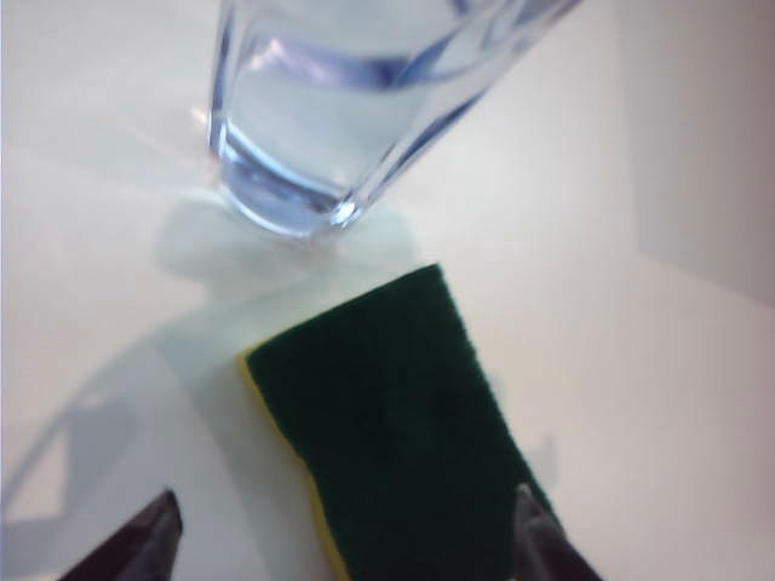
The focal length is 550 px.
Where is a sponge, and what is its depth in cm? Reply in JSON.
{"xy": [394, 429], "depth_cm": 16.9}
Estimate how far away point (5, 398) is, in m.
0.157
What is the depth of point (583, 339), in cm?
23.2
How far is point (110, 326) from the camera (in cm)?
16.9
